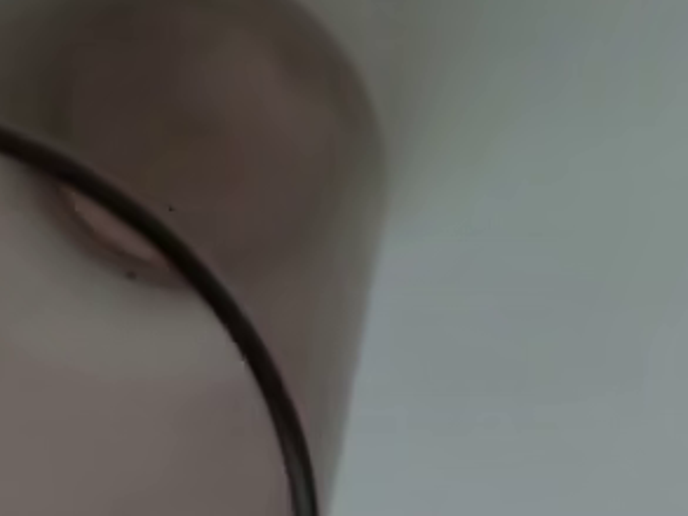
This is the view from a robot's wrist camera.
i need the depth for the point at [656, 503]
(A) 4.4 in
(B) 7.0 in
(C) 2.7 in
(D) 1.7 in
B

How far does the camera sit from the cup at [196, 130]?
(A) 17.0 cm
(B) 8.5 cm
A

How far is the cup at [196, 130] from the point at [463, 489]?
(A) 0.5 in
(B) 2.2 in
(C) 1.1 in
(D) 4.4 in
B

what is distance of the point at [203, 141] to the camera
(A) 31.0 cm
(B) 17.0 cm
B

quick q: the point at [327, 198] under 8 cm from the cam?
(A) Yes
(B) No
B

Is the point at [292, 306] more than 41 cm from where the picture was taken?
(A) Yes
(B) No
B

